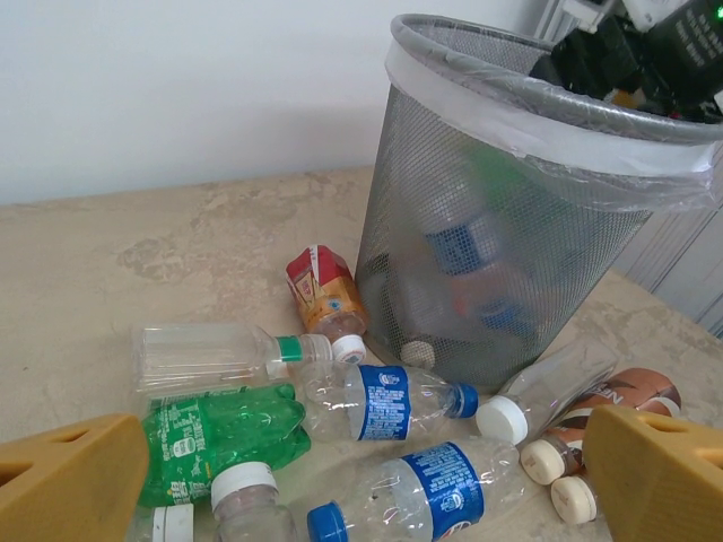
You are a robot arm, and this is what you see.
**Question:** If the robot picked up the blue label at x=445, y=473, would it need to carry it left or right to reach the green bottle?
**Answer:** left

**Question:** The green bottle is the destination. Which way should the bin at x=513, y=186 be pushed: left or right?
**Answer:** left

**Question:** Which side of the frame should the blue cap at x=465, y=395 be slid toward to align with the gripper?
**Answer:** left

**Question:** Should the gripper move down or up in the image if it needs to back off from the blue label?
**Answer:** up

